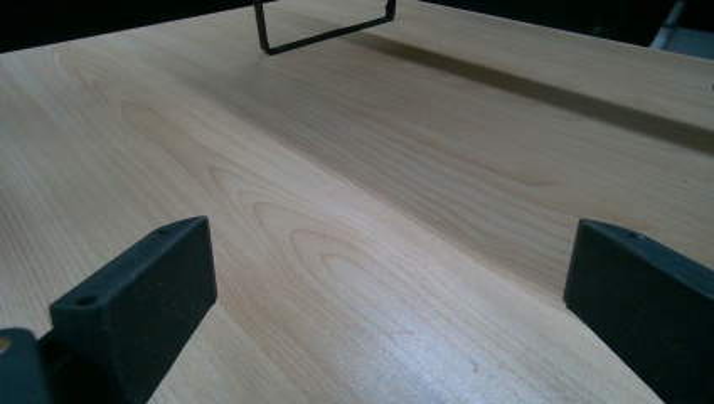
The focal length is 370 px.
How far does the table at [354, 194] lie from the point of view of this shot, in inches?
The depth is 11.4 in.
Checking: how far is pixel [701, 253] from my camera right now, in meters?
The camera is 0.246 m from pixel [701, 253].
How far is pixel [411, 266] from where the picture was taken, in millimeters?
234 mm, roughly.
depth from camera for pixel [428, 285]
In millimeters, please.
It's 223 mm away.
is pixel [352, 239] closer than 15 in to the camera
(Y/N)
Y
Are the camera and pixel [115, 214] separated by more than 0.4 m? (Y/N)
N
